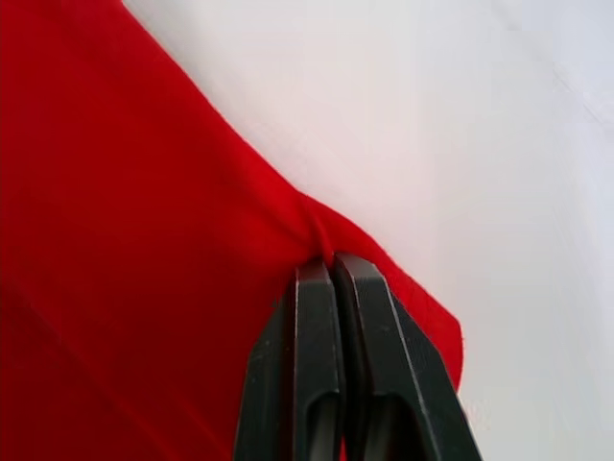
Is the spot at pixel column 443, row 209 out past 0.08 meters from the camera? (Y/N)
Y
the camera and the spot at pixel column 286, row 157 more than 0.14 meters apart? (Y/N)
N
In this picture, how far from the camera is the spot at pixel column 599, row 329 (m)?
0.131 meters
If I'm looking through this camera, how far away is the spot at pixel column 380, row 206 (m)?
0.113 meters
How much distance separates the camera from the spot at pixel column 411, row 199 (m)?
0.120 meters
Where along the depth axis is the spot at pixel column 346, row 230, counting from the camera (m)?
0.105 meters
